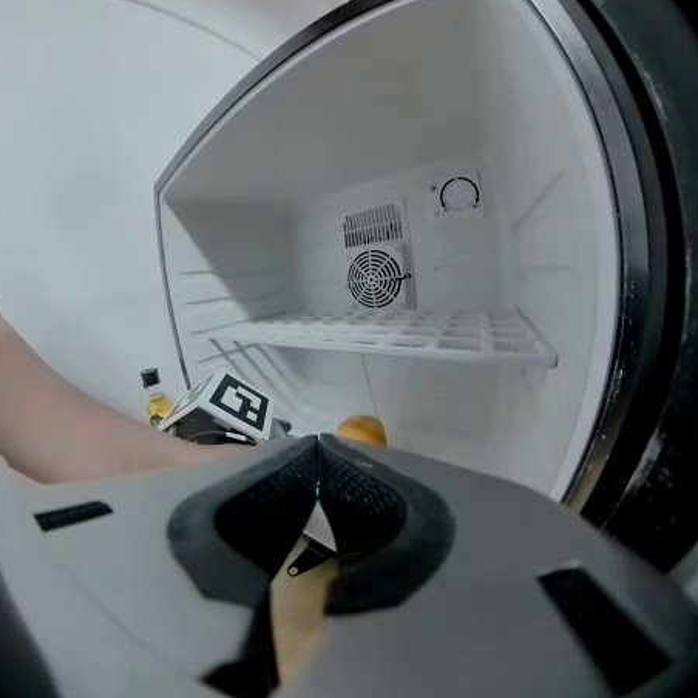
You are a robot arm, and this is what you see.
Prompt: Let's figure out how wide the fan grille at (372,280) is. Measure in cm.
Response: ~7.6 cm

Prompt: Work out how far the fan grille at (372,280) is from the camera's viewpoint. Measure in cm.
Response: ~29.9 cm

